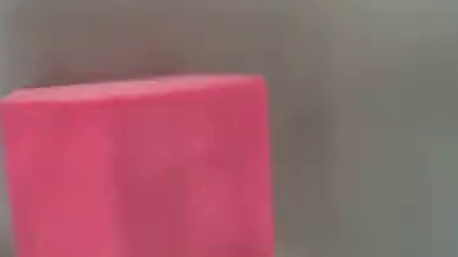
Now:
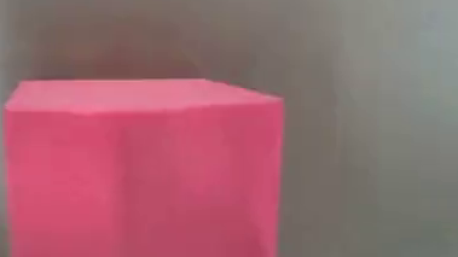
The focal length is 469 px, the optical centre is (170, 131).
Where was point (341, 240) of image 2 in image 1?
[338, 0]
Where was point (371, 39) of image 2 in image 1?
out of view
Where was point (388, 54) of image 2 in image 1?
out of view
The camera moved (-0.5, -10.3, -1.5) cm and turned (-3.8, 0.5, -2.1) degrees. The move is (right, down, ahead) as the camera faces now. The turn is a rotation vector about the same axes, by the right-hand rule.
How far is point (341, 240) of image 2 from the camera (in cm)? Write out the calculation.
Match in image 1: (338, 0)
Lens distortion: small
With the camera's turn undone = (338, 0) rotated by (3.8, -0.5, 2.1) degrees = (342, -27)
Shift in y = -27 − 240 = -267 px
Pixels from centre = -27 − 131 = -158 px
Depth = (focal length × move down − pixels from centre × move ahead) ÷ shift = (469 × (-10.3) − (-158) × (-1.5)) ÷ (-267) = (-4830.7 − 237) ÷ (-267) = -5067.7 ÷ (-267) = 19.0 cm
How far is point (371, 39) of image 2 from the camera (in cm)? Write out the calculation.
Match in image 1: out of view, so can't triangulate
Depth by eye ≈ 17.3 cm
